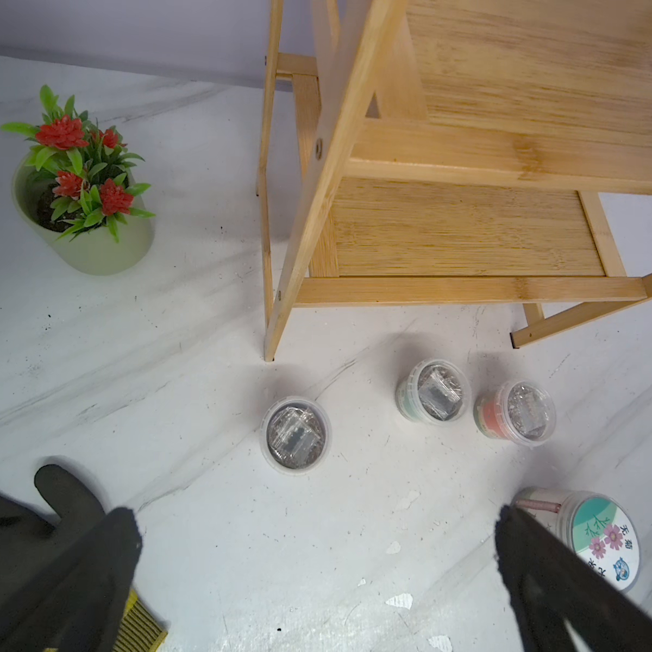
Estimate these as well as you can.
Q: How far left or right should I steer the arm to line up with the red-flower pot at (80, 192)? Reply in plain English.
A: Maybe 7.8 inches left.
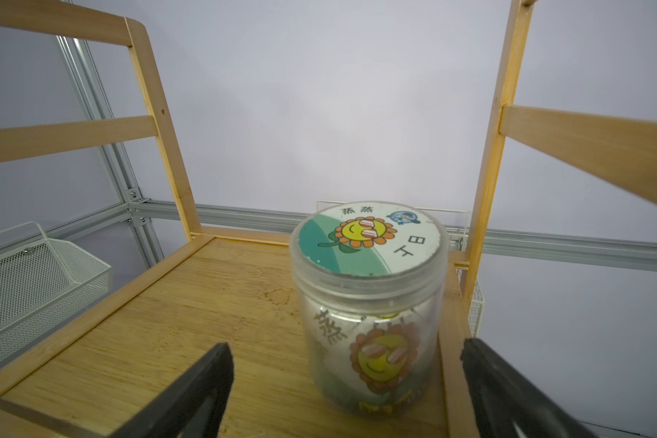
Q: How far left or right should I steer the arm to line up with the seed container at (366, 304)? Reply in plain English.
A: Maybe 0.3 inches right.
